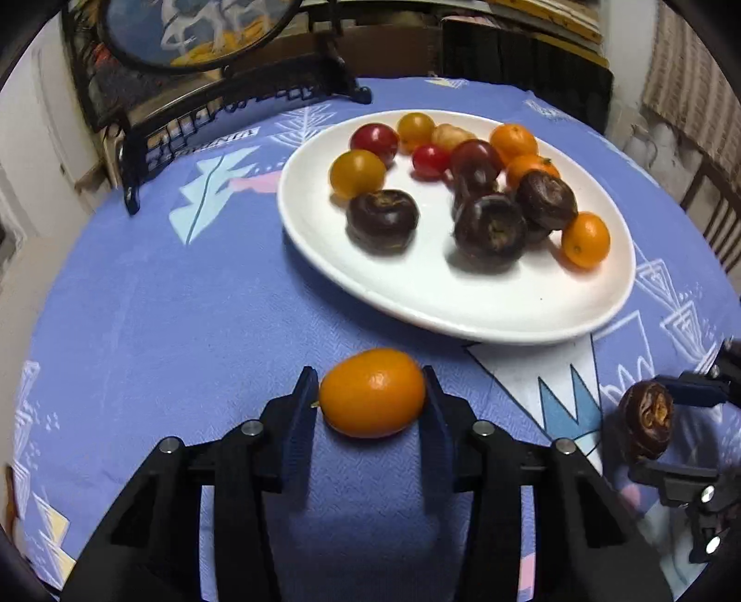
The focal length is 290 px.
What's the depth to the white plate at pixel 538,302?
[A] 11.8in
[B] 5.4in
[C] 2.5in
B

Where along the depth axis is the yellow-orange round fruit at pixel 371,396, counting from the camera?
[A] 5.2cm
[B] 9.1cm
B

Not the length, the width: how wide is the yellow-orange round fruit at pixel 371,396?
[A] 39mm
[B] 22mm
A

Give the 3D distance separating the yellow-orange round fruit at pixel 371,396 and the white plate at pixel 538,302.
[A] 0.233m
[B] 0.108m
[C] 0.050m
B

